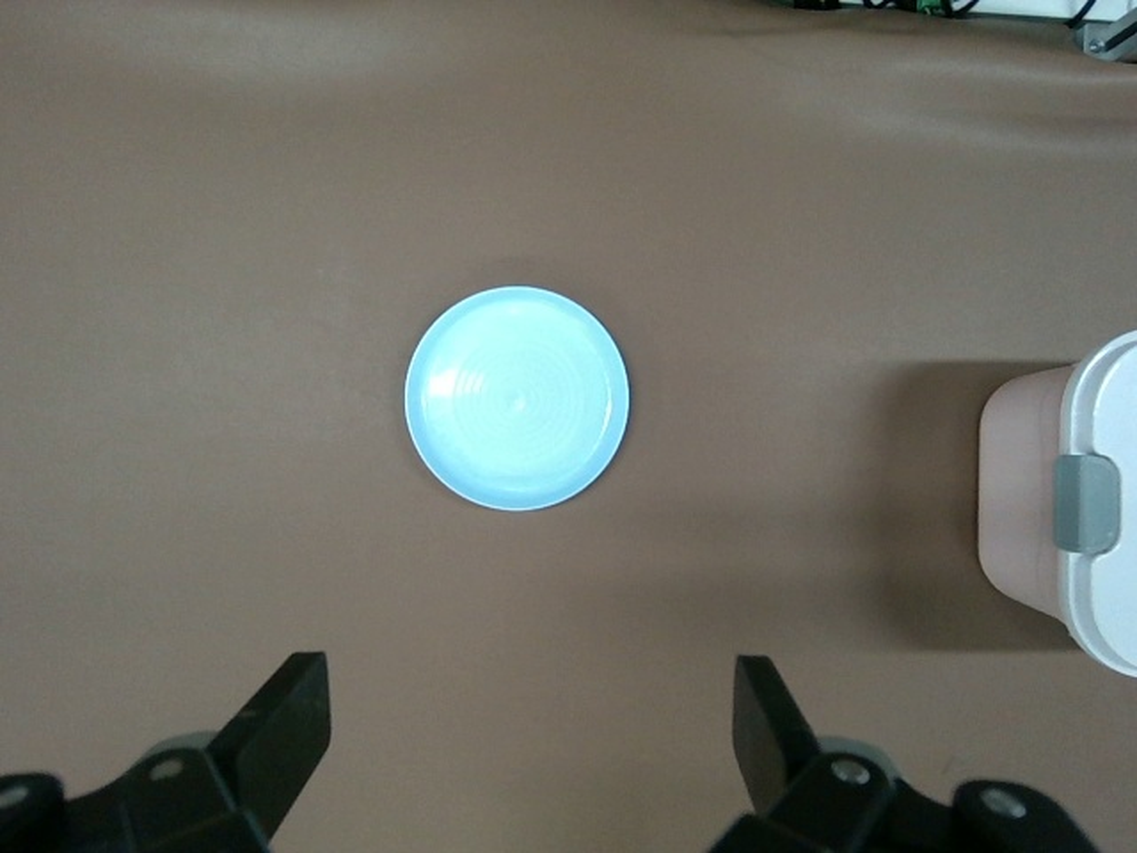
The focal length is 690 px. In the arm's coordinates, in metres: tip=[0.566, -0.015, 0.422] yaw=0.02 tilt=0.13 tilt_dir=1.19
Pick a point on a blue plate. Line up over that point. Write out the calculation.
Blue plate: pixel (516, 377)
Spot straight below the gripper: (538, 523)
Gap right in the image ≈ -0.017 m
Gap up in the image ≈ 0.124 m
Image right, in the arm's axes = (cos(yaw), sin(yaw)) = (cos(0.02), sin(0.02)) = (1.000, 0.020)
Image up, in the arm's axes = (-sin(yaw), cos(yaw)) = (-0.020, 1.000)
Move = gap right × image right + gap up × image up = -0.017 × (1.000, 0.020) + 0.124 × (-0.020, 1.000) = (-0.019, 0.124) m
Goal = tip + move = (0.566, -0.015) + (-0.019, 0.124) = (0.547, 0.109) m
Distance to move = √((-0.019)² + 0.124²) = 0.125 m
Already lined up (within 0.02 m)? 0.125 ≥ 0.02, so no
